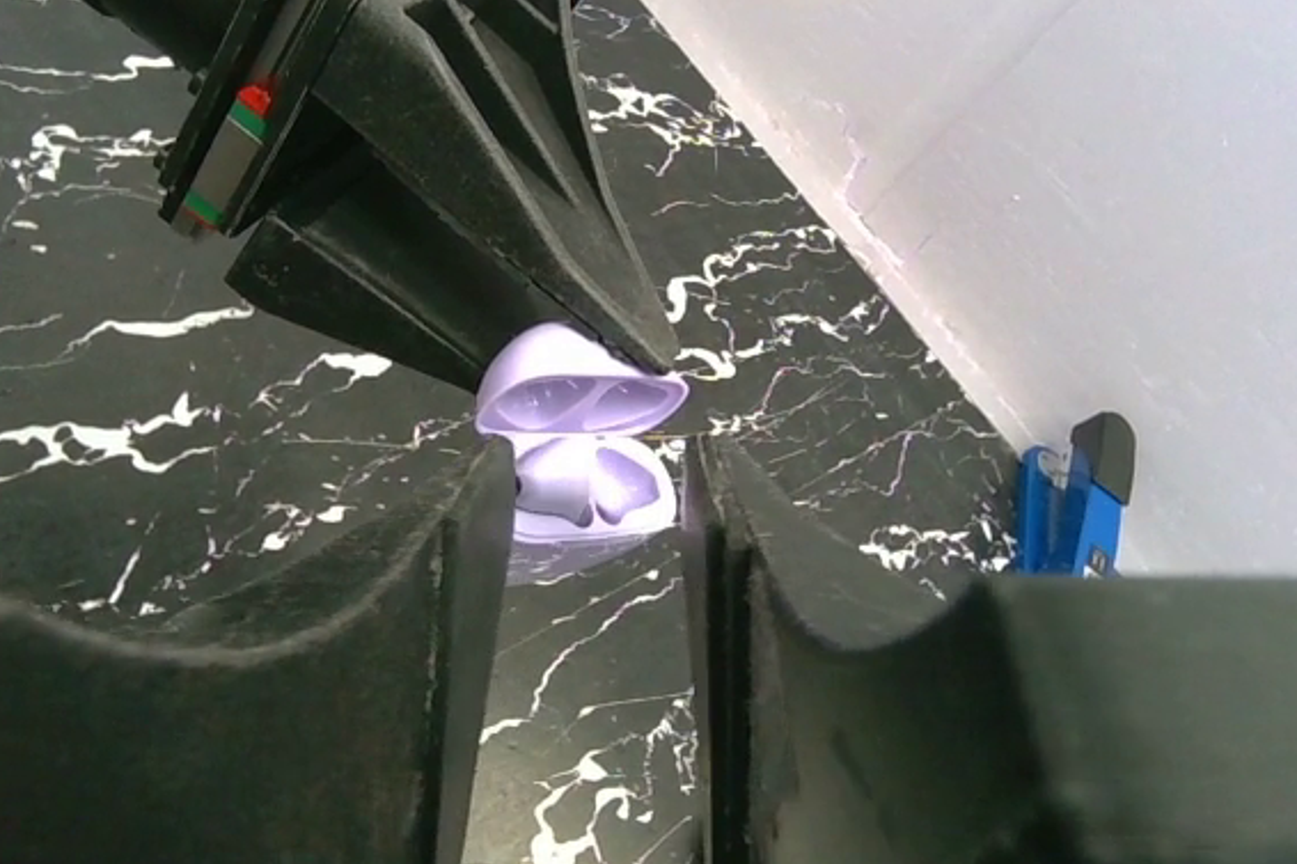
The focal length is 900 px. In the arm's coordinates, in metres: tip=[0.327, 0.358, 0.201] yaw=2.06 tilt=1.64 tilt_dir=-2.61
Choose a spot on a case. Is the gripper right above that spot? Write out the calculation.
Case: at (580, 445)
Spot straight below the gripper: (563, 490)
Error right in the image ≈ 0.002 m
Error up in the image ≈ 0.010 m
Image right, in the arm's axes = (cos(yaw), sin(yaw)) = (cos(2.06), sin(2.06)) = (-0.470, 0.883)
Image up, in the arm's axes = (-sin(yaw), cos(yaw)) = (-0.883, -0.470)
Move = error right × image right + error up × image up = 0.002 × (-0.470, 0.883) + 0.010 × (-0.883, -0.470) = (-0.010, -0.003) m
Goal = tip + move = (0.327, 0.358) + (-0.010, -0.003) = (0.317, 0.355) m
Distance to move = √((-0.010)² + (-0.003)²) = 0.010 m
Lined up (within 0.02 m)? 0.010 < 0.02, so yes
